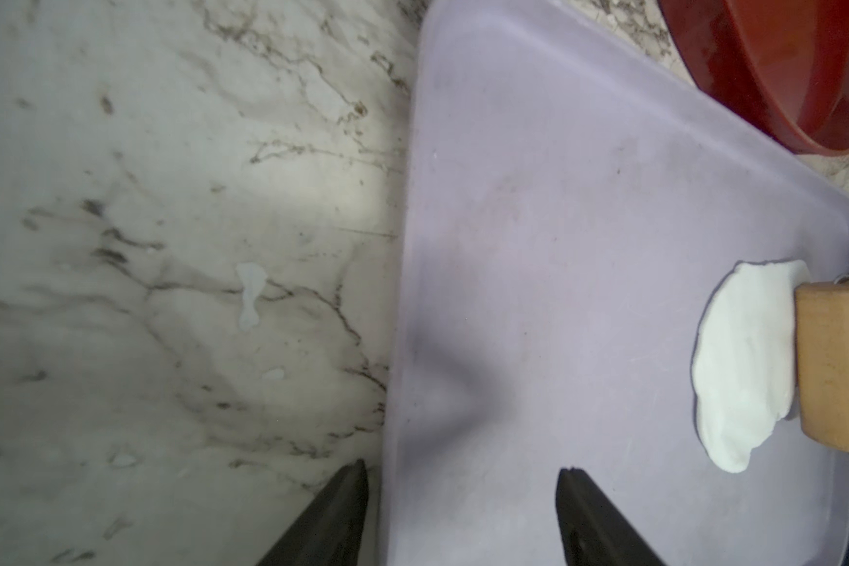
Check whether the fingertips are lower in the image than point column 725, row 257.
Yep
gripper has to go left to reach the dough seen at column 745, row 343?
Nope
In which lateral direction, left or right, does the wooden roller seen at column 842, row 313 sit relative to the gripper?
right
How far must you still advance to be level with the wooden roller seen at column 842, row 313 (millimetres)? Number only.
110
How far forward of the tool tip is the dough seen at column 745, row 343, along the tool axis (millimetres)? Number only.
98
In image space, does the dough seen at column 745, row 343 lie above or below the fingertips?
Above
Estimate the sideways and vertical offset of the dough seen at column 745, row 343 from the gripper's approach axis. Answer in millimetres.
right by 169; down by 22
